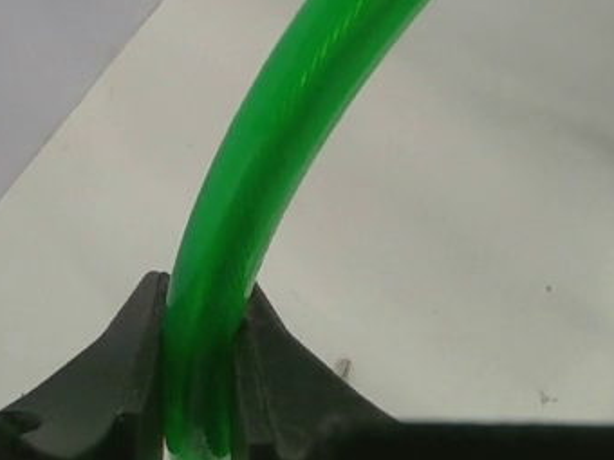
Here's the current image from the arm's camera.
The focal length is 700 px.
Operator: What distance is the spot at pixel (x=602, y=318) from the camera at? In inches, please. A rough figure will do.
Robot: 16 in.
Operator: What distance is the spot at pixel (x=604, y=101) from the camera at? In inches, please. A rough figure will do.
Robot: 17 in.
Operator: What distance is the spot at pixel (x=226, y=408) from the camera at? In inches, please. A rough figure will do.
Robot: 4 in.
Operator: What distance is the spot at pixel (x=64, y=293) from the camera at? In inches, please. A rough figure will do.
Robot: 21 in.
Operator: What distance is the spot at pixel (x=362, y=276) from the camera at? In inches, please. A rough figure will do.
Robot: 18 in.
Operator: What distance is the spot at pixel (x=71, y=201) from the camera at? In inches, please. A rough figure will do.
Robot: 22 in.
